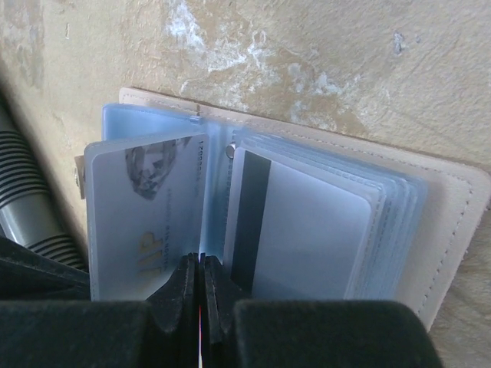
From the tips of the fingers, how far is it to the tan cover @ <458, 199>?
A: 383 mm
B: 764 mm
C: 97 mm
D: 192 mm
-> C
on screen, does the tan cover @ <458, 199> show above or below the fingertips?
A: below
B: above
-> B
